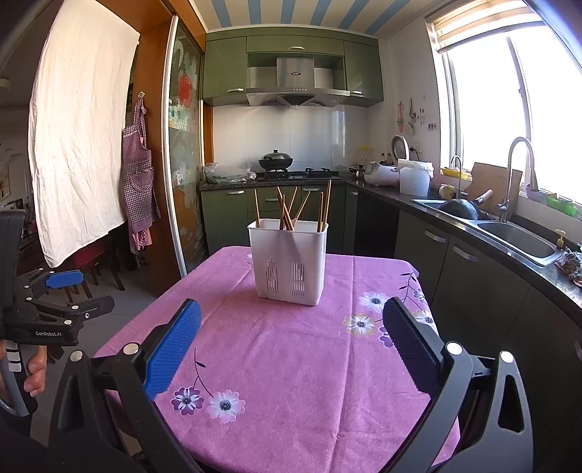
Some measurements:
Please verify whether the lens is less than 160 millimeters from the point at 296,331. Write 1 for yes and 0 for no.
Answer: 0
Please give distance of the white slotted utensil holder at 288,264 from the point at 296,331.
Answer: Approximately 122 millimeters.
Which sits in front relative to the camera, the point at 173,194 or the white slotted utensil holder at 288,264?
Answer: The white slotted utensil holder at 288,264.
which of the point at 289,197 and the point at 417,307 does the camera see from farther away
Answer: The point at 289,197.
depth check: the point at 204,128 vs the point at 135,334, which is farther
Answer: The point at 204,128.
